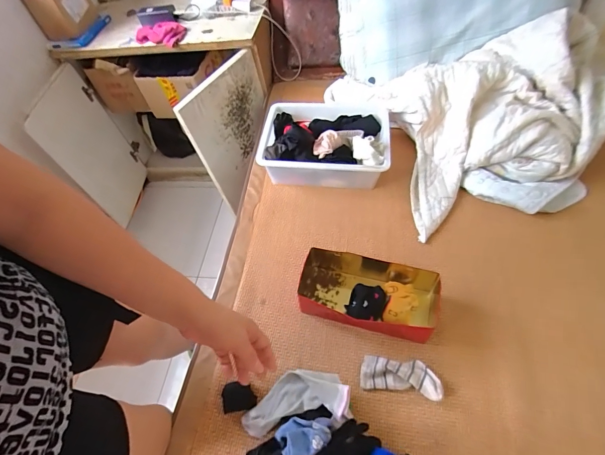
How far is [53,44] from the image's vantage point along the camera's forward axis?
3.810ft

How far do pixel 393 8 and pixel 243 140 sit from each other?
0.64m

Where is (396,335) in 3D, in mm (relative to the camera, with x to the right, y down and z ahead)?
(203, 234, 716)

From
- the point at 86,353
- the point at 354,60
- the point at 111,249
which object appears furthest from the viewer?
the point at 354,60

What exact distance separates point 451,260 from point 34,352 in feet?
2.60

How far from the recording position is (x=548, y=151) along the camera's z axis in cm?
81.9

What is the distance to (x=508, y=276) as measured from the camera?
30.21 inches

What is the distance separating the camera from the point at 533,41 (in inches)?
33.77

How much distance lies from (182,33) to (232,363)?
3.646ft

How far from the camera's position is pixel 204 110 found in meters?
1.05

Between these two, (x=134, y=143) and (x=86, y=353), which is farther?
(x=134, y=143)

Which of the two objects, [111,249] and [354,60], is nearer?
[111,249]

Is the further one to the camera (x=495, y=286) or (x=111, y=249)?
(x=495, y=286)

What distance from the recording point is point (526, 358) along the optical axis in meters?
0.67

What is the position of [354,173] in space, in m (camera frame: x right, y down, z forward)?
(0.137, -0.144, 0.880)

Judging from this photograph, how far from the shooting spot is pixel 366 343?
70.8cm

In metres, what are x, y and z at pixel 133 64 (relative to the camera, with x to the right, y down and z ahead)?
(-0.610, -0.588, 1.194)

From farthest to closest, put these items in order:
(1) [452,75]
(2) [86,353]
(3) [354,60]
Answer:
(3) [354,60] → (1) [452,75] → (2) [86,353]

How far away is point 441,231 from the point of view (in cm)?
85.3

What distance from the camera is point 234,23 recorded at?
116.0 cm

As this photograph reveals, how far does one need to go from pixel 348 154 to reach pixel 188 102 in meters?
0.50

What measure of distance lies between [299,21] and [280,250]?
901 mm

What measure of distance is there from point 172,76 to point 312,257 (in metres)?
0.85
